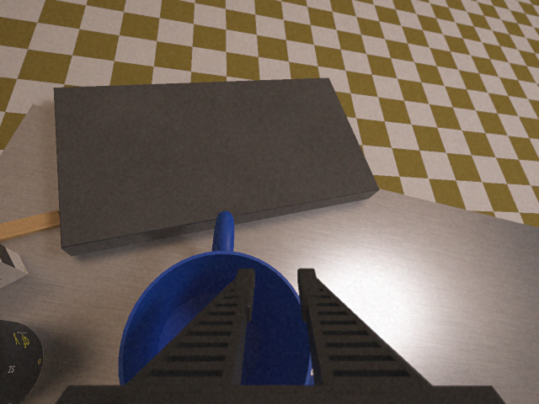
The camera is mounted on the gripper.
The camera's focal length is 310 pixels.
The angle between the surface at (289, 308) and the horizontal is 87°.
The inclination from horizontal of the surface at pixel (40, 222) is 0°.
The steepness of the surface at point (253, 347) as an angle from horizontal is 0°.
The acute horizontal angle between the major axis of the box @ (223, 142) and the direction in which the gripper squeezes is 16°.
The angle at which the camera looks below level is 62°.
